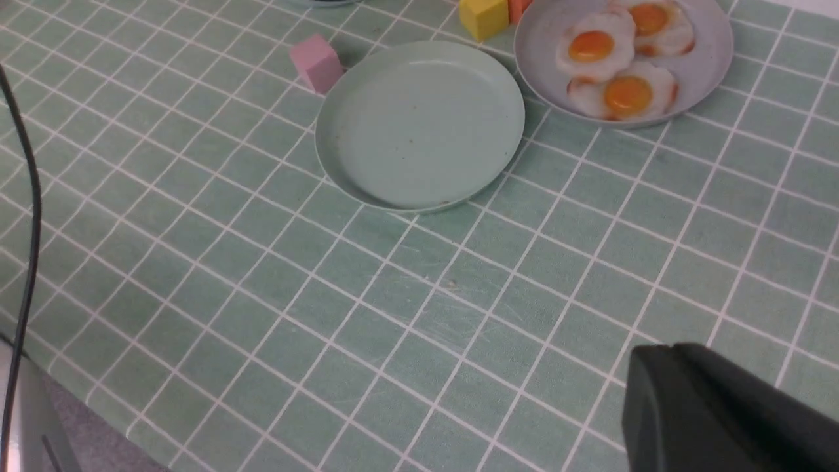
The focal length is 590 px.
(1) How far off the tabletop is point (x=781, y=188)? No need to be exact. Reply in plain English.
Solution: Measured up from the tabletop, point (x=781, y=188) is at 0 inches.
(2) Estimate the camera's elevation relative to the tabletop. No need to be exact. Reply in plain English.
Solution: The camera is 17 inches above the tabletop.
